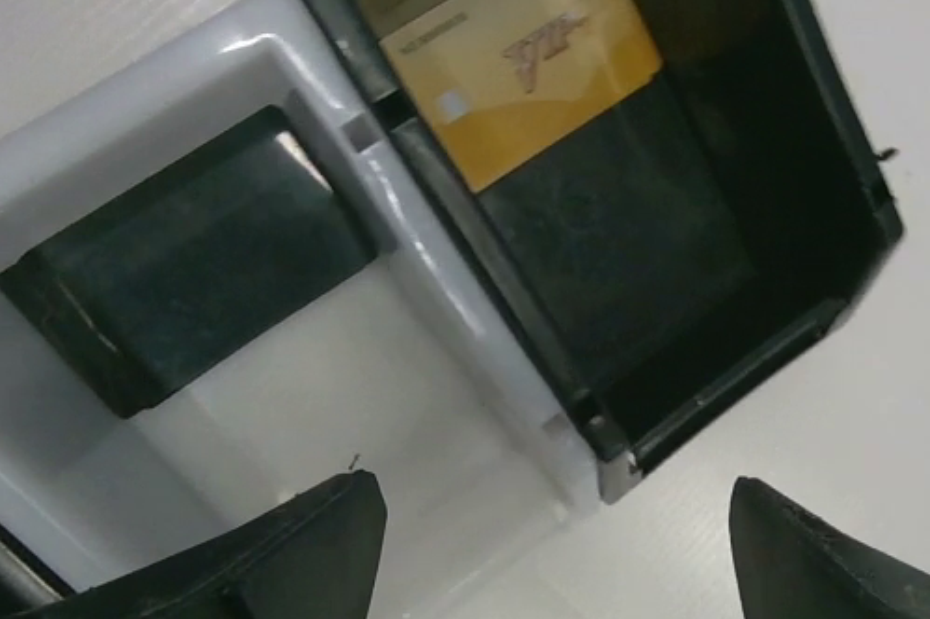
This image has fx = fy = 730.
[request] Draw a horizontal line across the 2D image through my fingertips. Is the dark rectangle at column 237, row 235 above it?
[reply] yes
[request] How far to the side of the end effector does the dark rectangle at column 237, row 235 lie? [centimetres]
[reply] left 9.7 centimetres
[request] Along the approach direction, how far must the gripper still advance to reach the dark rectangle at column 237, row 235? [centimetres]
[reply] 9.6 centimetres
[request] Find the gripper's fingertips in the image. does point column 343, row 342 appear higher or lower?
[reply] higher
